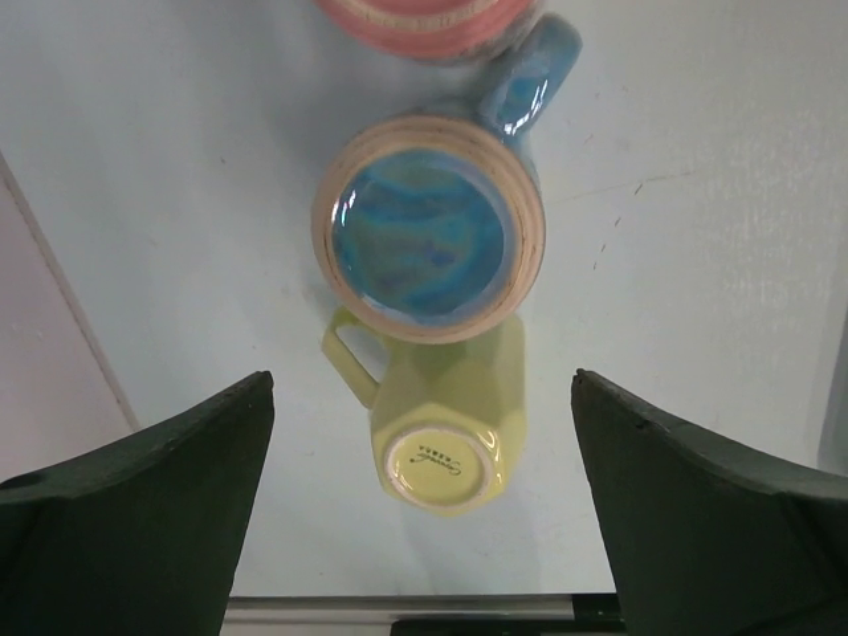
Operator: Should the jaws be shifted right to match up with the yellow mug located at column 448, row 420?
Robot: yes
Operator: What is the distance that the fingertips are from the blue mug located at column 428, row 215?
Robot: 61 millimeters
Operator: How far should the end effector advance along its axis to be level with the yellow mug located at column 448, row 420?
Robot: 24 millimeters
